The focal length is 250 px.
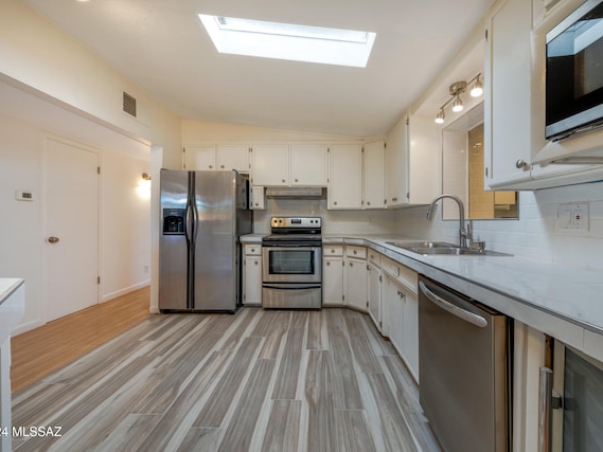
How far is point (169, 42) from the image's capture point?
1.91 m

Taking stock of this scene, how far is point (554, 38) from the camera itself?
732 millimetres

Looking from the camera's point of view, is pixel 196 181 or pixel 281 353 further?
pixel 196 181

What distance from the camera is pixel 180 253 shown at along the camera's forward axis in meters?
3.01

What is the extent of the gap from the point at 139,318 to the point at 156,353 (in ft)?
3.49

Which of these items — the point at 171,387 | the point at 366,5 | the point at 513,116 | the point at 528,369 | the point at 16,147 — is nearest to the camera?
the point at 528,369

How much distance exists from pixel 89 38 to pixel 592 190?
327cm

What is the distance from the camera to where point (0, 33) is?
147 centimetres

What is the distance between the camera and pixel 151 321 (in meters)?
2.84

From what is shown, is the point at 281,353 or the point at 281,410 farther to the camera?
the point at 281,353

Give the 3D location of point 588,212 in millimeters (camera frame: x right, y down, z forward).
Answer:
(1279, -62, 1056)

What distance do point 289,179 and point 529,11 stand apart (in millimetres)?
2689

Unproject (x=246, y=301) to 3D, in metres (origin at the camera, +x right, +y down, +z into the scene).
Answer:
(-0.71, 0.98, 3.23)

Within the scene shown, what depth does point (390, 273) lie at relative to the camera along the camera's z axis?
2035mm

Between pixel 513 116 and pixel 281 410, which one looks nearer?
pixel 513 116

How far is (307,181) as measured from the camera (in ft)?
11.2

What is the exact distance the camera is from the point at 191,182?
9.82 ft

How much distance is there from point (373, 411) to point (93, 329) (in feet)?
9.40

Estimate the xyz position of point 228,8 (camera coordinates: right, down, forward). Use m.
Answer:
(-0.43, -1.30, 1.49)

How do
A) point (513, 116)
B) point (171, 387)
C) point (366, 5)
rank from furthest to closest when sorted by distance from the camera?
point (171, 387) → point (366, 5) → point (513, 116)

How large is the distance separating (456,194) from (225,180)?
8.11 ft

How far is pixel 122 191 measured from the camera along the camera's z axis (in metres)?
3.93

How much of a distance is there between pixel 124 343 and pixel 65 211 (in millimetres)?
1950
